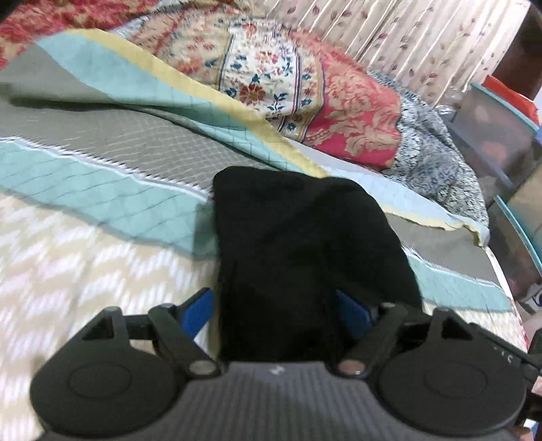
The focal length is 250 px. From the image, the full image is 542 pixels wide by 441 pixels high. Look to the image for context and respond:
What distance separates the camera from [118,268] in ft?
0.469

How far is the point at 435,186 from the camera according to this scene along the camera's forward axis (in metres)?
0.536

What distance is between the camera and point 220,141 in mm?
285

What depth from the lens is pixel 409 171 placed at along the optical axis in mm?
503

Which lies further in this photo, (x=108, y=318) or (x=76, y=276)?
(x=76, y=276)

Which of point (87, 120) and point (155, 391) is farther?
point (87, 120)

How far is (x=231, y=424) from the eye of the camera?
0.133ft

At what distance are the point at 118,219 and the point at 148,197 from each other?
0.036 metres

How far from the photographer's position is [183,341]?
7.0 centimetres

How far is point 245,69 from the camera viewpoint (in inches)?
12.68

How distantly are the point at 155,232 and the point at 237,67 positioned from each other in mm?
289

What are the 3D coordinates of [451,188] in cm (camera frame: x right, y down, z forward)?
(46.4, -12.4, 55.5)

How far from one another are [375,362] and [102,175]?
238 millimetres

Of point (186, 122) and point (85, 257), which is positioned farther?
point (186, 122)

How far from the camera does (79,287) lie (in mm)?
120

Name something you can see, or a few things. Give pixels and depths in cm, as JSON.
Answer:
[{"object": "pale pleated leaf-print curtain", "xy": [407, 41], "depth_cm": 74.5}]

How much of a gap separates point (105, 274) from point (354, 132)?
436mm

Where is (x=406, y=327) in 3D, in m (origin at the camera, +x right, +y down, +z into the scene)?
(0.048, 0.034, 0.080)
